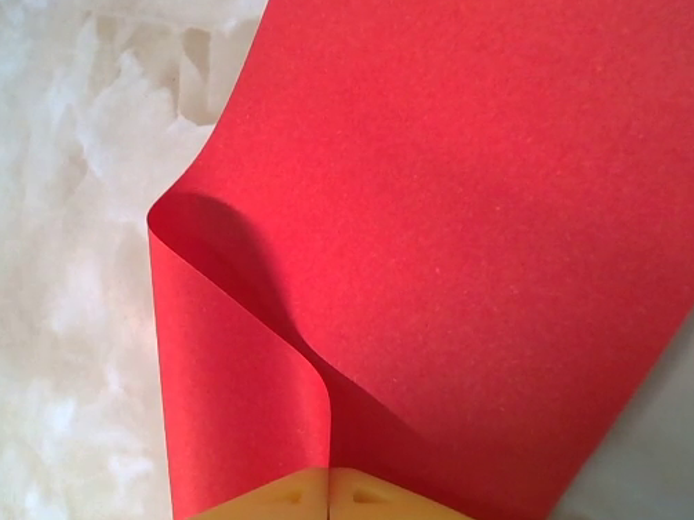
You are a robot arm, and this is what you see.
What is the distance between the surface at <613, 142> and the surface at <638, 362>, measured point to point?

3.1 cm.

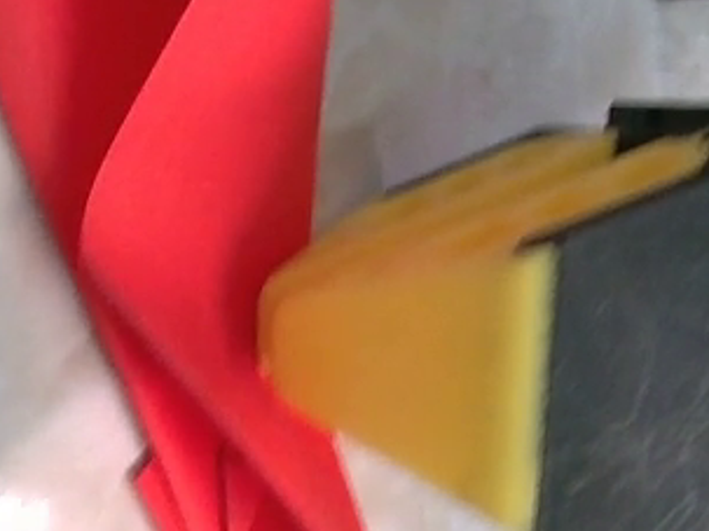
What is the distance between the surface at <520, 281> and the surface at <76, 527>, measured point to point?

6.3 cm.

